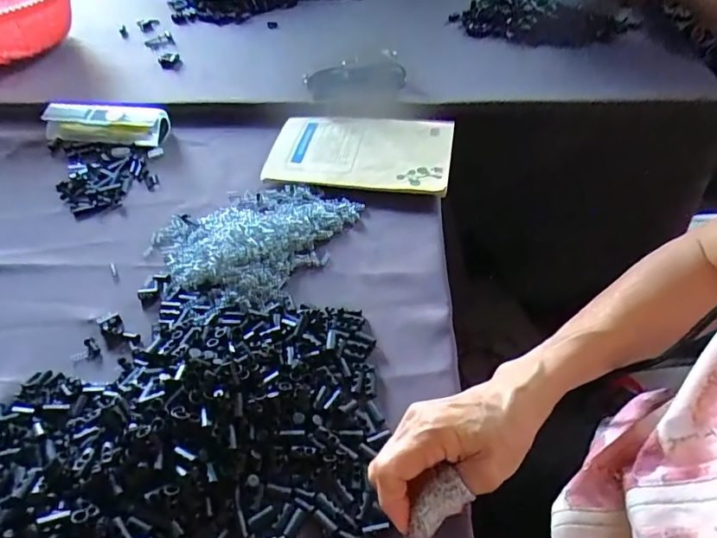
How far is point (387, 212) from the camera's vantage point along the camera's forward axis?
53.3 centimetres

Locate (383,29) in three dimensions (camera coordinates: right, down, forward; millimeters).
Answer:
(38, -364, 760)

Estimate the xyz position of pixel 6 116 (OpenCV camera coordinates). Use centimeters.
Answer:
(-49.4, -21.4, 70.0)

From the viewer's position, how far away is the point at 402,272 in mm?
478

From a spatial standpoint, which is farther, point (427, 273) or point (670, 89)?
point (670, 89)

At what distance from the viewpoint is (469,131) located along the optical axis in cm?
63.2

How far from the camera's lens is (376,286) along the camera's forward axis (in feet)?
1.534

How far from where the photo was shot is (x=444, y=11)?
82.6 centimetres

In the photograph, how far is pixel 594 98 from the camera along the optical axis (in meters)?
0.752

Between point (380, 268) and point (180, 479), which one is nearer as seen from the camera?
point (180, 479)

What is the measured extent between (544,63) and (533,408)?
23.84 inches

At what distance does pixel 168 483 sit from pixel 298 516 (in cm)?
8.7

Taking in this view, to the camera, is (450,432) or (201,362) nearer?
(450,432)

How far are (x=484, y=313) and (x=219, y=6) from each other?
82.7 cm

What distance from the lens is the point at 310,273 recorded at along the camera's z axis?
0.479 meters

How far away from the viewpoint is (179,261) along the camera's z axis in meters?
0.489

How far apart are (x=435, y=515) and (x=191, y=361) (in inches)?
8.03

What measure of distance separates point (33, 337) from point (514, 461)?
41.8 centimetres

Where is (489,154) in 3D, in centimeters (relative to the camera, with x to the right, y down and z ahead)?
(18.1, -15.8, 68.8)

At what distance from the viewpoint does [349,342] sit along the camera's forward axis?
1.375ft

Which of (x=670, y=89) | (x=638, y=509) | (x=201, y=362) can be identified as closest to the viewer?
(x=638, y=509)

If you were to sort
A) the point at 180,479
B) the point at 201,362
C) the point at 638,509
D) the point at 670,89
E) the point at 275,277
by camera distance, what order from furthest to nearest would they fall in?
the point at 670,89
the point at 275,277
the point at 201,362
the point at 180,479
the point at 638,509

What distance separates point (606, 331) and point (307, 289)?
9.85 inches
